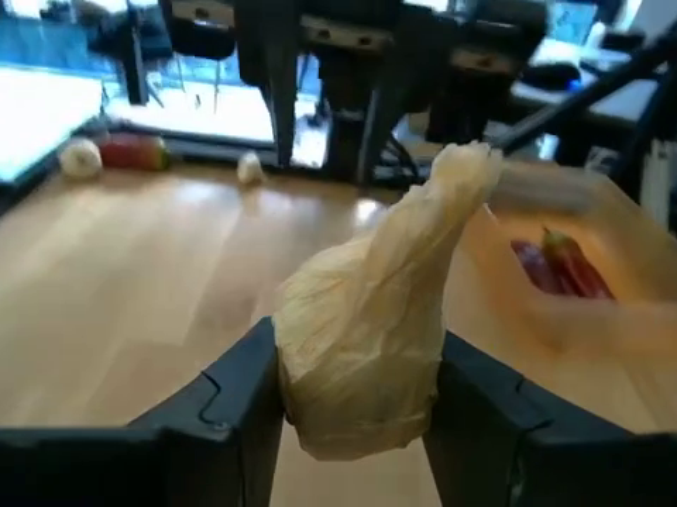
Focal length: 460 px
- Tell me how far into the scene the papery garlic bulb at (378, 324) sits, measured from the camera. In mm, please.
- Estimated at 82mm.
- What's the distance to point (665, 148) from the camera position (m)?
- About 0.569m.
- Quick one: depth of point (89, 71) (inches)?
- Depth: 123.9in.
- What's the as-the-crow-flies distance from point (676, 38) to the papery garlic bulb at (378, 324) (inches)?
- Roughly 23.5in in a straight line.
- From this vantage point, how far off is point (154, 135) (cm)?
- 64.6cm from the camera.
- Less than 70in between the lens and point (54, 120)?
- no
